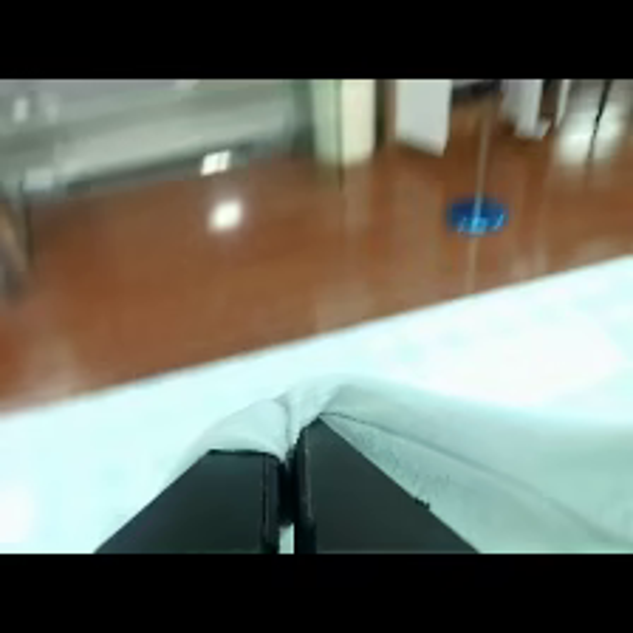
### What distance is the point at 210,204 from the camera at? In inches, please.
94.6in or so.

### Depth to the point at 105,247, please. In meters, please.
Somewhere near 2.237m.

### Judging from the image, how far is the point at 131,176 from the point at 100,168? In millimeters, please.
Somewhere around 114mm.

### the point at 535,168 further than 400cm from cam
No.

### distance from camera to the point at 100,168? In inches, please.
It's 94.8in away.

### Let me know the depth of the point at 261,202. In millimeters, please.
The depth is 2386mm.

